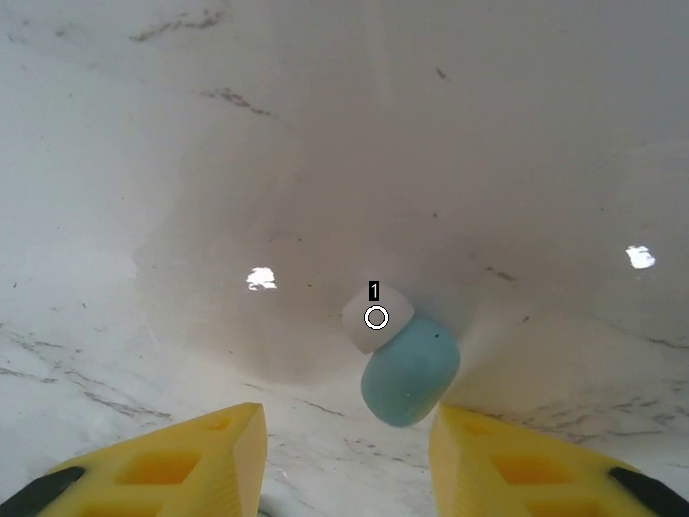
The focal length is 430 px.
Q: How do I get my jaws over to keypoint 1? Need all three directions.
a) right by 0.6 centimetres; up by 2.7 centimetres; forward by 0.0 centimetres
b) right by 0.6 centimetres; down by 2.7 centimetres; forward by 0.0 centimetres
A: a) right by 0.6 centimetres; up by 2.7 centimetres; forward by 0.0 centimetres
